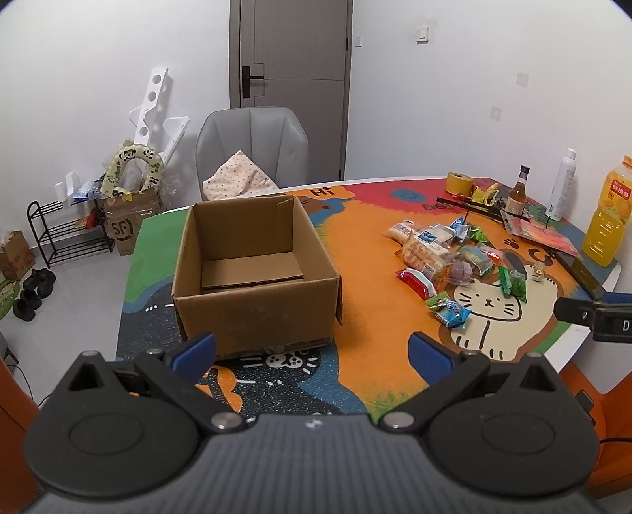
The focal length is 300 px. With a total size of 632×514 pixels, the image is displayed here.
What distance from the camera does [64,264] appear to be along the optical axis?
5.414ft

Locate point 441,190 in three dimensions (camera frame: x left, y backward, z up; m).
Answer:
(-0.368, -0.773, 0.214)

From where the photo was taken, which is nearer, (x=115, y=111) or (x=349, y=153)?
(x=115, y=111)

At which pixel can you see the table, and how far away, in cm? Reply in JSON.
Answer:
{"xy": [558, 349], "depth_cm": 30.4}

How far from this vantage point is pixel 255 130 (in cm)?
115.8

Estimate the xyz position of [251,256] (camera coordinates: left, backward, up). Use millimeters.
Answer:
(97, -459, 13)

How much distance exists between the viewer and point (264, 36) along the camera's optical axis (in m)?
1.539

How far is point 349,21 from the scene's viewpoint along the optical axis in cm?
163.1

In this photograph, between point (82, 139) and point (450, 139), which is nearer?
point (450, 139)

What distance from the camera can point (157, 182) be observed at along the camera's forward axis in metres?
1.554

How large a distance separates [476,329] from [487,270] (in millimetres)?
145

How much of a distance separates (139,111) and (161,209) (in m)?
0.675

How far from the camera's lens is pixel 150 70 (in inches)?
54.60

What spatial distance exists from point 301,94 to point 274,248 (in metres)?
1.856

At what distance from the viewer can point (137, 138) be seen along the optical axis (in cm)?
152.4

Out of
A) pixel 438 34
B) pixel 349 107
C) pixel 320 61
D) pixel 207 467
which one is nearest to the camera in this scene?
pixel 207 467

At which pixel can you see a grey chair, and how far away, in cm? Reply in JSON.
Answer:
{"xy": [253, 150], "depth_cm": 119.0}

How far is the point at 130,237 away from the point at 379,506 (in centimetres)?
204.1

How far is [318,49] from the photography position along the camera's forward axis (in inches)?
67.36

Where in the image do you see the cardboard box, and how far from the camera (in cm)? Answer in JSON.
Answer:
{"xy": [253, 316], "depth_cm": 26.8}
